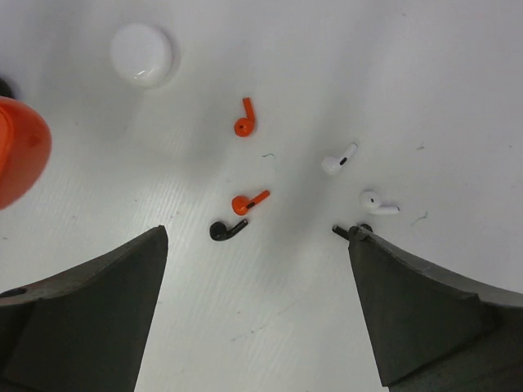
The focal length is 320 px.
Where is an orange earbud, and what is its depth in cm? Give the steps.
Position in the image: (243, 126)
Edges: (241, 136), (252, 104)
Size in pixels = sqrt((252 - 241)^2 + (136 - 104)^2) = 34 px
True size ≈ 2.8 cm
Depth = focal length * true size / size in pixels = 320 * 2.8 / 34 = 26.4 cm
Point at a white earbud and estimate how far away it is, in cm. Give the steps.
Position in the image: (333, 165)
Edges: (323, 170), (354, 153)
Size in pixels = sqrt((354 - 323)^2 + (170 - 153)^2) = 35 px
True size ≈ 2.8 cm
Depth = focal length * true size / size in pixels = 320 * 2.8 / 35 = 25.6 cm
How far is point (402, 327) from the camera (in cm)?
9.5
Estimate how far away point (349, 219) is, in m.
0.27
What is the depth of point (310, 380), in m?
0.28
